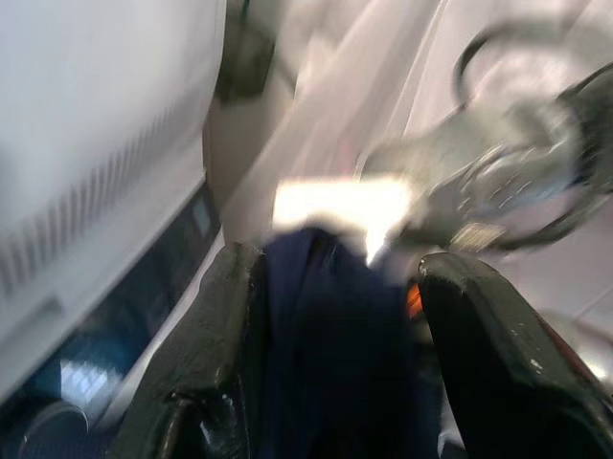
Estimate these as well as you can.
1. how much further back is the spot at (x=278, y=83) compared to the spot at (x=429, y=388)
The spot at (x=278, y=83) is 365 millimeters farther back.
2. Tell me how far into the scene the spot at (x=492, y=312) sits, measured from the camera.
About 67 millimeters.
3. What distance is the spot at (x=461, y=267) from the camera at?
82 millimeters, roughly.
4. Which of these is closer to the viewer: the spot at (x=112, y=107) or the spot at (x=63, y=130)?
The spot at (x=63, y=130) is nearer.
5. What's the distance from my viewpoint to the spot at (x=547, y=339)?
Roughly 62 millimeters.
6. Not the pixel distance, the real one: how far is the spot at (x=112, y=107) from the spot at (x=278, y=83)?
approx 271 millimeters
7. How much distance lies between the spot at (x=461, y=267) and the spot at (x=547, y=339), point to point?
Somewhere around 24 millimeters.
